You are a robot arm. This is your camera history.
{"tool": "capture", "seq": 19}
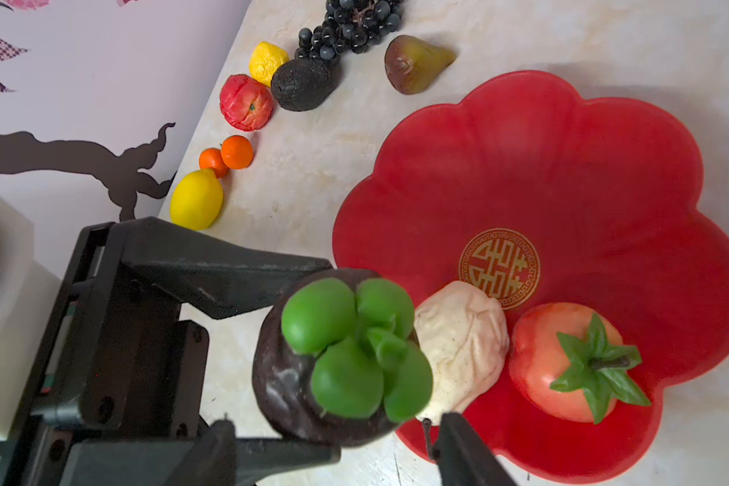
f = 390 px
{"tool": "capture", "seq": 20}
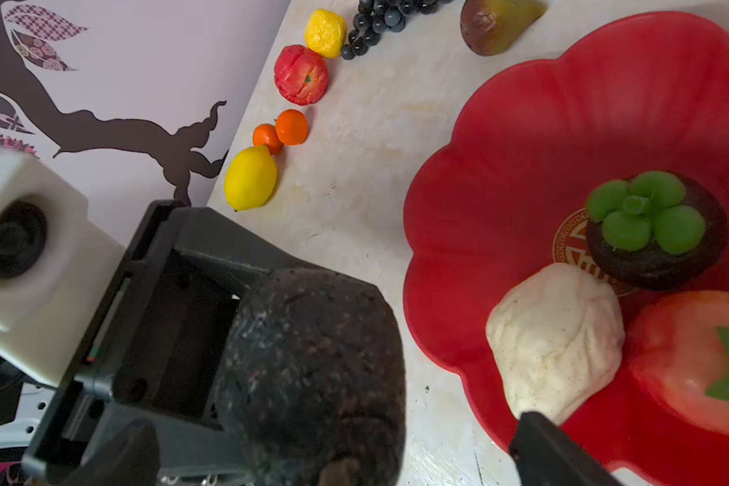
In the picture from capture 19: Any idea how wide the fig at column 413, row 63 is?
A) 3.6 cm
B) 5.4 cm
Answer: B
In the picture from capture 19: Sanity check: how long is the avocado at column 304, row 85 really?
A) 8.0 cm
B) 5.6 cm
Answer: A
